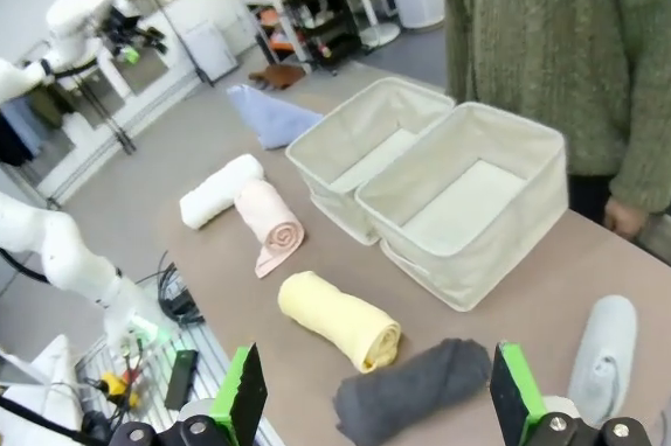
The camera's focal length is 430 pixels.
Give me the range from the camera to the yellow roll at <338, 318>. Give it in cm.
60.2 cm
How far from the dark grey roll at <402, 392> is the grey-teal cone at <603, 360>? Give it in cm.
25.9 cm
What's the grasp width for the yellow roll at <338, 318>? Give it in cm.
7.6 cm
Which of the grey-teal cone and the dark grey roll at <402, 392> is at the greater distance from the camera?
the dark grey roll
